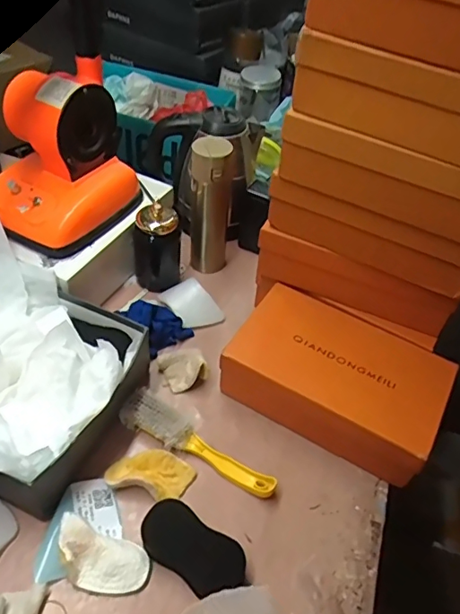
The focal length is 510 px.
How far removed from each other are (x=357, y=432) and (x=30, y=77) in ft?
2.169

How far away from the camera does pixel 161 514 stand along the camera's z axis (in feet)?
1.961

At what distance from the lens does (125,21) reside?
1189 mm

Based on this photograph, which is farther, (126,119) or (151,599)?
(126,119)

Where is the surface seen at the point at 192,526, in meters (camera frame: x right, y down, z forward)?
(-0.044, 0.255, 0.594)

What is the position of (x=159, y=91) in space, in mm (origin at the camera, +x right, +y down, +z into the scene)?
(-162, -494, 1166)

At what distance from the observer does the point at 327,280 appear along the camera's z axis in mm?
752

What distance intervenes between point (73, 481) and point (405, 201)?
1.749 feet

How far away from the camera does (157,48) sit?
1.193m

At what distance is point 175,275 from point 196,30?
592 millimetres

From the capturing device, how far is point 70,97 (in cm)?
70.2

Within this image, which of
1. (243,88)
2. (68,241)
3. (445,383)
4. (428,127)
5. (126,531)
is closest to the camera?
(428,127)

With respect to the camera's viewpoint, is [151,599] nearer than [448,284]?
Yes

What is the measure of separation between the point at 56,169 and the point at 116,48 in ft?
2.196

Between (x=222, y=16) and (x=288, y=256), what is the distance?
0.700 m

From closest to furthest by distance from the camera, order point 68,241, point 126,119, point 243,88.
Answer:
point 68,241 → point 126,119 → point 243,88

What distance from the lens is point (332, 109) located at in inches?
22.62

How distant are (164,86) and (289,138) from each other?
2.142 feet

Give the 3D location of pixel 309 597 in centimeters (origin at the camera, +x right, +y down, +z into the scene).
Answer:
(9.0, 32.7, 57.7)

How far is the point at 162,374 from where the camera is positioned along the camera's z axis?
766 mm

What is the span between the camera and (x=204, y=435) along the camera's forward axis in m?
0.711

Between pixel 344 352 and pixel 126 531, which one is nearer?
pixel 126 531

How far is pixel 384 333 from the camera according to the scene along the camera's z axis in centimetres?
74.1
